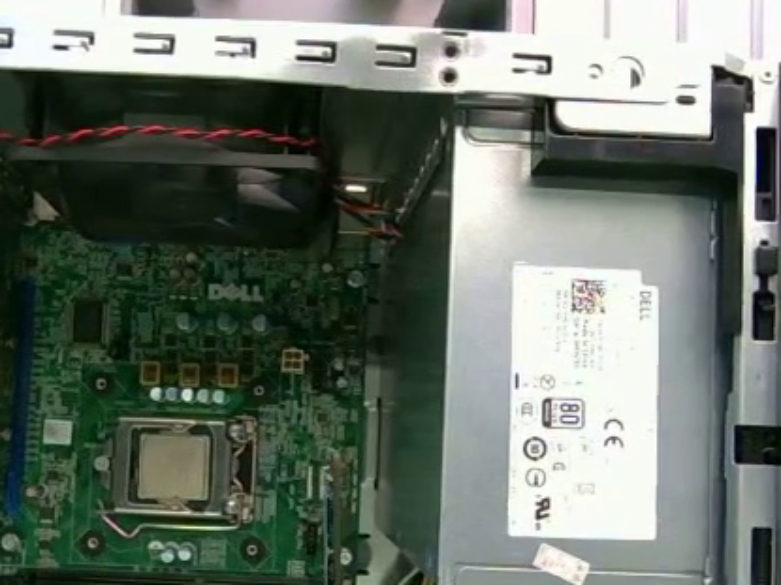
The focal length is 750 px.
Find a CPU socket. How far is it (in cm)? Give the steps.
Position in the image: (174, 469)
Endpoints: (111, 471), (253, 471)
Size in pixels = 253 - 111 = 142 px
True size ≈ 6.6 cm
Depth = focal length · true size / size in pixels = 750 · 6.6 / 142 = 34.9 cm
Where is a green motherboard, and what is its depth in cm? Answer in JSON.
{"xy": [159, 399], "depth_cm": 35.0}
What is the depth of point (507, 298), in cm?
21.5
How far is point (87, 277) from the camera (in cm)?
35.6
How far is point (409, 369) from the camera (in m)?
0.28
